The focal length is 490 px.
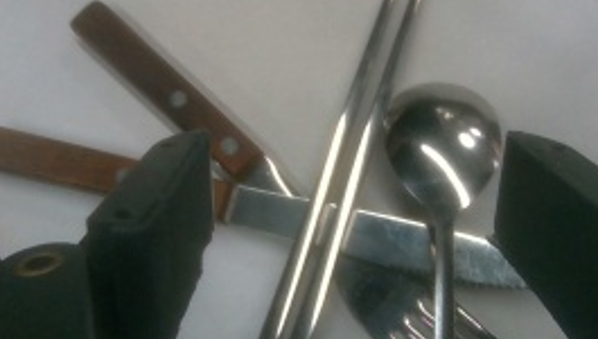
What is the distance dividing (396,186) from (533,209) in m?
0.075

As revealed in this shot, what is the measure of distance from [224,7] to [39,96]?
80 mm

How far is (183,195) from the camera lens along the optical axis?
8.4 cm

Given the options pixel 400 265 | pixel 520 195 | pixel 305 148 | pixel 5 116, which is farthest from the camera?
pixel 5 116

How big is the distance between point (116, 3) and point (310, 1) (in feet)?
0.268

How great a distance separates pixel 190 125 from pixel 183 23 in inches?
1.99

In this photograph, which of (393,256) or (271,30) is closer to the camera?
(393,256)

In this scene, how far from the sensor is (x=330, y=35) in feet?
0.599

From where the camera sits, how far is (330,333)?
0.152m

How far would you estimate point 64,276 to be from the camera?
65 mm

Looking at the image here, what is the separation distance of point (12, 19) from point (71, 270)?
0.602ft

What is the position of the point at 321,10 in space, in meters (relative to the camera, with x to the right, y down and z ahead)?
(0.009, -0.062, 0.187)

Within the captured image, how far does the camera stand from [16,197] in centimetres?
17.9

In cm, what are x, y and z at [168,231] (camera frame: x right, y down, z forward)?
(-2.0, 0.9, 7.6)

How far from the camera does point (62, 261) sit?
68 millimetres

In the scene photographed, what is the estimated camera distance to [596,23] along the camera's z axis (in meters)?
0.169

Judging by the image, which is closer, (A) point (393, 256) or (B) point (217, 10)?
(A) point (393, 256)

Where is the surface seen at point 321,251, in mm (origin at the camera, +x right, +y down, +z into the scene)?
(7, 26, 156)

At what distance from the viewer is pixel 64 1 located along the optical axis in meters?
0.205

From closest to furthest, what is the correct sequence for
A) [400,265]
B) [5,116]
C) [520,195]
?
[520,195], [400,265], [5,116]

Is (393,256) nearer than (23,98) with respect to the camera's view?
Yes

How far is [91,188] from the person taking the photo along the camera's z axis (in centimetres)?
16.5

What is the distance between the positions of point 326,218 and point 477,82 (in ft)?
0.237
